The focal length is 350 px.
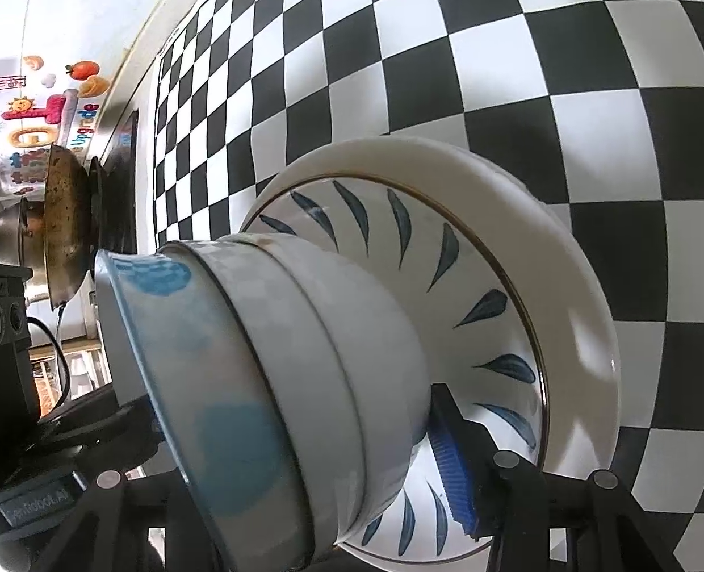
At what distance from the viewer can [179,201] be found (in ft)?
0.988

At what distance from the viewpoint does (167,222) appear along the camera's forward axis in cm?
32.9

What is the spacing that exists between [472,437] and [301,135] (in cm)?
17.1

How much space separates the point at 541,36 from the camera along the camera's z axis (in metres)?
0.096

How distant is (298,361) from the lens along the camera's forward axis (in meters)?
0.077

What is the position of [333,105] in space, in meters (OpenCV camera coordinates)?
(-0.010, -0.095, 0.168)

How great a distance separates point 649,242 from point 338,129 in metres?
0.150

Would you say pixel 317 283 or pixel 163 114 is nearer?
pixel 317 283

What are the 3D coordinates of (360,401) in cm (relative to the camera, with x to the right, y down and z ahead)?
(0.2, 2.8, 8.4)

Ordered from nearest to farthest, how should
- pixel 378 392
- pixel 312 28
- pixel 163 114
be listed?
pixel 378 392 → pixel 312 28 → pixel 163 114

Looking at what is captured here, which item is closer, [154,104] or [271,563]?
[271,563]

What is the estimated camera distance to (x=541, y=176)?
4.33 inches

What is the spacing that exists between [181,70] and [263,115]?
0.196m

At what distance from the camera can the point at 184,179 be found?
29.1 cm

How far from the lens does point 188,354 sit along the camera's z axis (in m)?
0.063

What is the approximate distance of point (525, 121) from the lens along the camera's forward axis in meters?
0.109

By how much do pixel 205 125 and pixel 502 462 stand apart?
30.5 cm

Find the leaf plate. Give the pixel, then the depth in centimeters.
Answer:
[472,279], 10.7 centimeters
